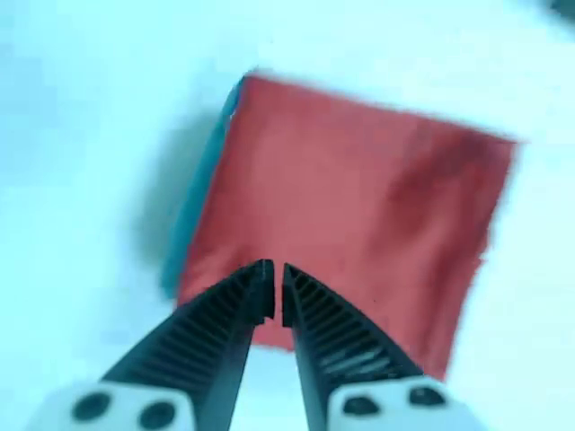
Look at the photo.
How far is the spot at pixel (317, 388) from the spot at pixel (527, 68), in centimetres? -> 37.9
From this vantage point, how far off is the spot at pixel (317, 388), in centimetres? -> 8.2
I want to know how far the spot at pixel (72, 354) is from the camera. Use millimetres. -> 252
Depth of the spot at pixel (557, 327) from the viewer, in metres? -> 0.362
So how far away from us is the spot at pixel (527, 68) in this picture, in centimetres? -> 35.9
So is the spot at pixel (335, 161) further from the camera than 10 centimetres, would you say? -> yep
